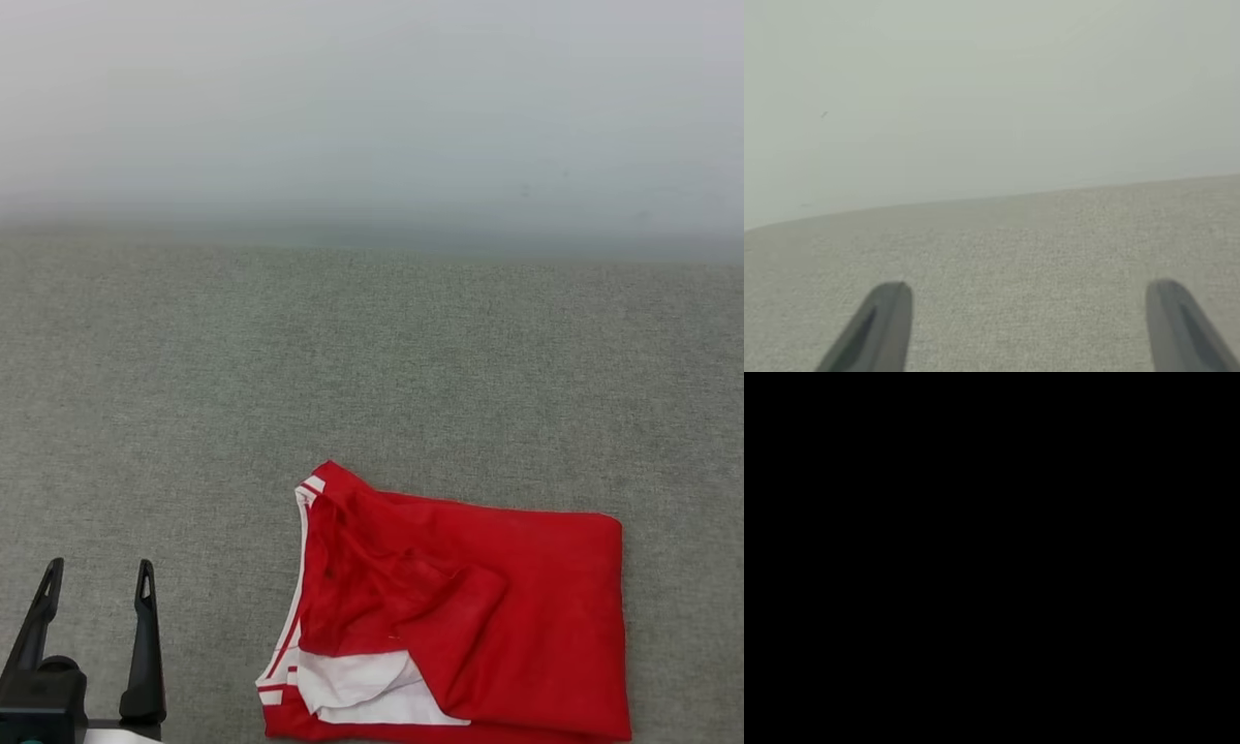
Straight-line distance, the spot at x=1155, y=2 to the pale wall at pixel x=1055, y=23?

roughly 10.5 cm

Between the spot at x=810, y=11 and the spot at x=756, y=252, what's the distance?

roughly 30.0 cm

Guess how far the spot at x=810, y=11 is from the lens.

roughly 69.0 cm

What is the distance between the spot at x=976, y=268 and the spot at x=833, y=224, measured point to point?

roughly 18.7 cm

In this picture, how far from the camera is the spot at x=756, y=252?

roughly 51.5 cm

